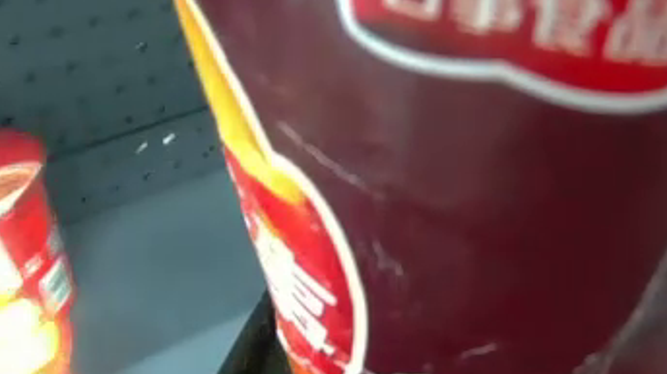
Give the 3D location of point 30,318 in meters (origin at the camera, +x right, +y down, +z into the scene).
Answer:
(-0.126, 0.056, 0.283)

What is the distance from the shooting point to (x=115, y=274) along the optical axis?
1.494ft

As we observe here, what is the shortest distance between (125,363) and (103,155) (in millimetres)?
171

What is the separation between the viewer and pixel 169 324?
414 mm

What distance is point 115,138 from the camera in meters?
0.500

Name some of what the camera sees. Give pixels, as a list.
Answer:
- maroon chips can (524,219)

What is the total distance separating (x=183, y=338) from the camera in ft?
1.326

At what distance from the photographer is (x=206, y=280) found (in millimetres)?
444

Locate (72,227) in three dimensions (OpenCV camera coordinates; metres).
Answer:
(-0.189, 0.032, 0.500)

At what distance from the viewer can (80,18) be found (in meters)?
0.449

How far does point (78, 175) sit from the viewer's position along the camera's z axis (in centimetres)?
49.7

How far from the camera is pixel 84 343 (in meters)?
0.408
